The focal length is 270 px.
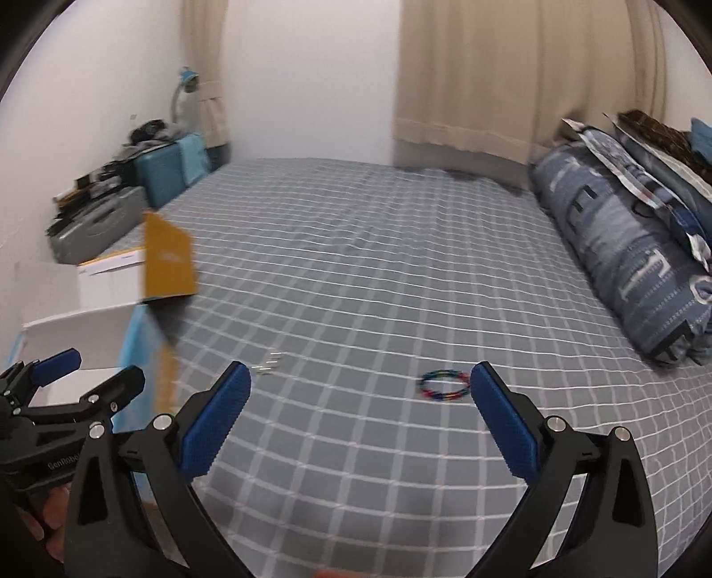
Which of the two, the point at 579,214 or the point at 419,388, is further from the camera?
the point at 579,214

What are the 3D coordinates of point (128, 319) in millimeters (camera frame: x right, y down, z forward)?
(-309, 40, 260)

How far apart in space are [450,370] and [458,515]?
0.199 metres

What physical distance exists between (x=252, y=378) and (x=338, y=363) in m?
0.120

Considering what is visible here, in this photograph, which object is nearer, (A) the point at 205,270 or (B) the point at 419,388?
(B) the point at 419,388

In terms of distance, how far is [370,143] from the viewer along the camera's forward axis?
1.033m

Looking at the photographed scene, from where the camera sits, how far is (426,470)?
0.804ft

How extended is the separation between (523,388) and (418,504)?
8.66 inches

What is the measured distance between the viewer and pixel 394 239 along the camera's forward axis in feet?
2.235

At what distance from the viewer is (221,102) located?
966mm

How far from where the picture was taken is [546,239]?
0.722 m

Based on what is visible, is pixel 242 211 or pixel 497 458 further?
pixel 242 211

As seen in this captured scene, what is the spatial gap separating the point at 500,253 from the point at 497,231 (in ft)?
0.407

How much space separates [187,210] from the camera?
816 millimetres

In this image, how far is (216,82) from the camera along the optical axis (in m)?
0.883

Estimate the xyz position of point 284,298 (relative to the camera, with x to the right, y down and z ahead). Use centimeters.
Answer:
(-14.2, 1.5, 47.9)

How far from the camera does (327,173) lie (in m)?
1.005

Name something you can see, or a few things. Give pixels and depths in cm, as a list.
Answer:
- grey checked bed (378, 289): 51.2 cm
